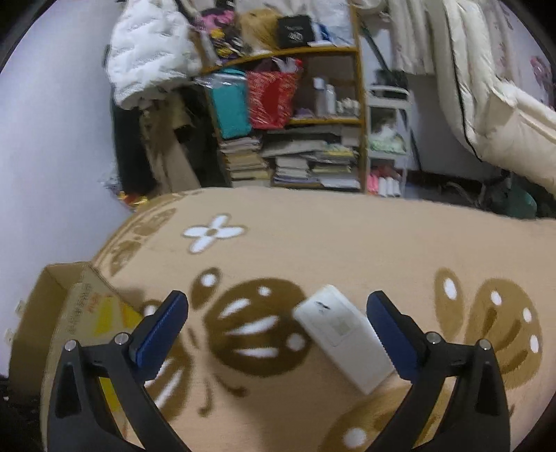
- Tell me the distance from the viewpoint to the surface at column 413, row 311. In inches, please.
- About 7.1 inches.
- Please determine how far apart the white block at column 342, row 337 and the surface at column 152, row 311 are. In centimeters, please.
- About 21.9 centimeters.
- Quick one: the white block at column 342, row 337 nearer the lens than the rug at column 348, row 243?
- Yes.
